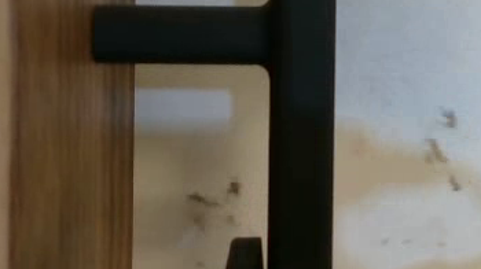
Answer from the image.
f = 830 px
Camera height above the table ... 26.0 cm
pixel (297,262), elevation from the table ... 7.8 cm
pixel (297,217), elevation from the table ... 7.8 cm
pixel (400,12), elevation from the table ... 0.0 cm
